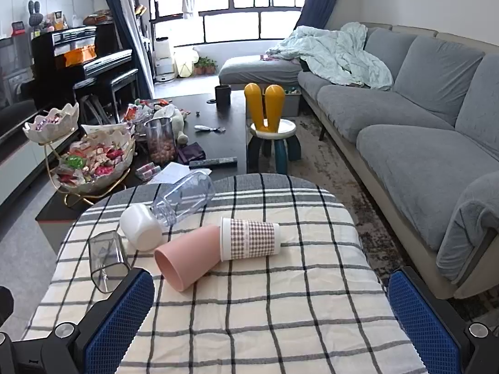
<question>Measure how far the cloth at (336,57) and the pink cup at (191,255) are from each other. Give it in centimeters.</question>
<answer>About 214.0 cm</answer>
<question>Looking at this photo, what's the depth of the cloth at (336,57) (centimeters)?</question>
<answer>About 206.3 cm</answer>
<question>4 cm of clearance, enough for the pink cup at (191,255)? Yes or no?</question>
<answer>No</answer>
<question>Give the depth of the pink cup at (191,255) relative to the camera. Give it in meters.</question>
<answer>About 0.380 m</answer>
